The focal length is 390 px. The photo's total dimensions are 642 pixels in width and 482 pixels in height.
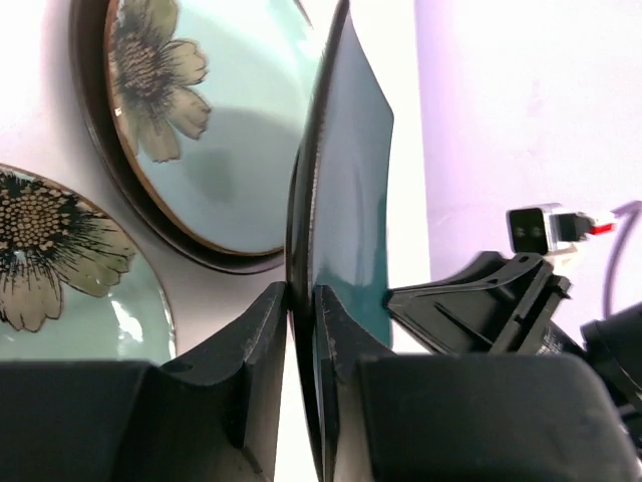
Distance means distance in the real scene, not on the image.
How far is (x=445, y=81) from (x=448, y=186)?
0.16 metres

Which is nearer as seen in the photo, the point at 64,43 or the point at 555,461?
the point at 555,461

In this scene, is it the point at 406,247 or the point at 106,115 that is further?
the point at 406,247

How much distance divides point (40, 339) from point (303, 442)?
0.25 m

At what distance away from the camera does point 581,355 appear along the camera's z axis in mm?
299

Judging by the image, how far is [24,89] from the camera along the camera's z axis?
18.1 cm

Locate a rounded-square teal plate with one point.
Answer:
(351, 181)

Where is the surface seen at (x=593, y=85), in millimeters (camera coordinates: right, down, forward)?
(363, -211, 508)

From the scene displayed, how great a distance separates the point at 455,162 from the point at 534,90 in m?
0.14

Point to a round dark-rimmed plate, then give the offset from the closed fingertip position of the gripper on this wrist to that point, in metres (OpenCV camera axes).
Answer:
[201,121], offset (-0.068, -0.097, 0.098)

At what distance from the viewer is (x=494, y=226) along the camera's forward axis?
0.61 metres

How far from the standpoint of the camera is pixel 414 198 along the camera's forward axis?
0.58 metres

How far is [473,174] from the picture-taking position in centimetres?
61.1

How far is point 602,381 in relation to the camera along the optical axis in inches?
11.53

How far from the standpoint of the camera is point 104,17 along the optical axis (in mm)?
179

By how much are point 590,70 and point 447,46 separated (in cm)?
19.6

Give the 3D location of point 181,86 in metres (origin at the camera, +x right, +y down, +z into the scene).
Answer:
(-0.080, -0.095, 0.231)

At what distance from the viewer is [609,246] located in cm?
53.0

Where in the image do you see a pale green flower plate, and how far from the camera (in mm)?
(60, 271), 187 mm

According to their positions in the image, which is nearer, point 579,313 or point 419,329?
point 419,329
